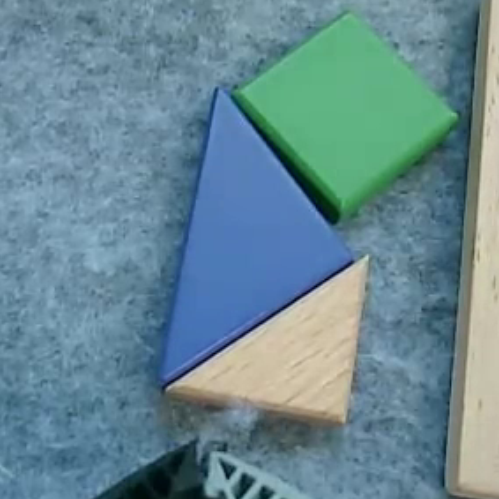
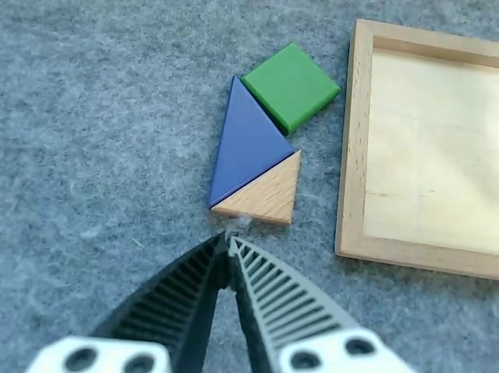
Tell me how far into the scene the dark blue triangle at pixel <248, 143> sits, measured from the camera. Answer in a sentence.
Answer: As far as I can tell, the dark blue triangle at pixel <248, 143> is 152 mm from the camera.
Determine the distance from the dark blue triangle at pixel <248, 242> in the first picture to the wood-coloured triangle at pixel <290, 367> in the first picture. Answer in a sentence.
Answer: The wood-coloured triangle at pixel <290, 367> in the first picture lies at a distance from the dark blue triangle at pixel <248, 242> in the first picture of about 25 mm.
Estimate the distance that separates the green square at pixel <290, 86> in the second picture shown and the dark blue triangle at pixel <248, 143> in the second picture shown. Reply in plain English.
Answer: Straight-line distance, the green square at pixel <290, 86> in the second picture shown to the dark blue triangle at pixel <248, 143> in the second picture shown: 34 mm.
